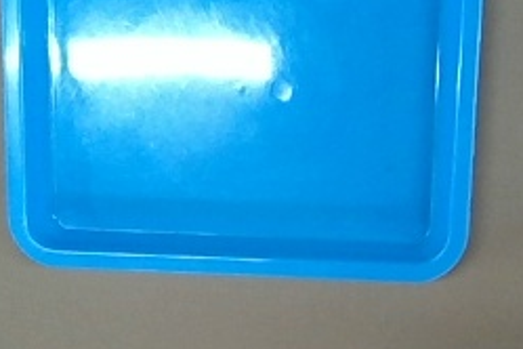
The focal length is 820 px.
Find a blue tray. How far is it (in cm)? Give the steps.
Location: (34, 83)
Edge pixels: (4, 78), (476, 88)
Apparent size = sqrt((476 - 4)^2 + (88 - 78)^2) = 472 px
Real size: about 33.3 cm
Distance from the camera = focal length * real size / apparent size = 820 * 33.3 / 472 = 57.9 cm
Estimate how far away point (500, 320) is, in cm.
61.1
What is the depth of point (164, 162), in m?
0.603
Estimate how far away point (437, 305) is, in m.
0.612
